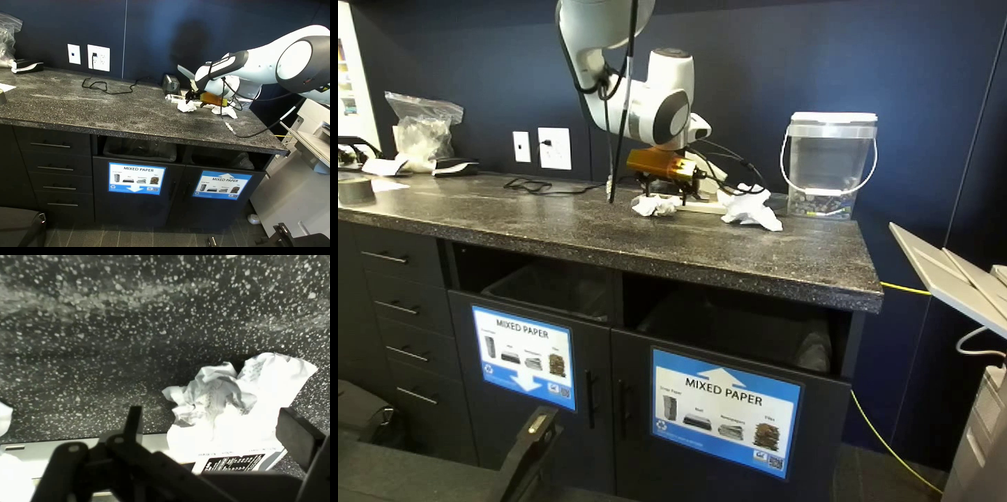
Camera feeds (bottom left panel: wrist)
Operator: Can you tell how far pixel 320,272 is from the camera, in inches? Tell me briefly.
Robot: Looking through the camera, pixel 320,272 is about 5.9 in away.
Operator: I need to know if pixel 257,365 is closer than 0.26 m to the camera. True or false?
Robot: True
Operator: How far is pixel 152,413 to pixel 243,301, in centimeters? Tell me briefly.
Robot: The segment joining pixel 152,413 and pixel 243,301 has a length of 12.1 cm.
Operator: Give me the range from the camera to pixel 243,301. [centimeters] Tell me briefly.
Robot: From the viewpoint of this photo, pixel 243,301 is 15.5 cm away.
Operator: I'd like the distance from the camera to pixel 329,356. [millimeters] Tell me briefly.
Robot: In this image, the depth of pixel 329,356 is roughly 205 mm.
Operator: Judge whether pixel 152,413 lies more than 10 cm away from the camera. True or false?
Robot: True
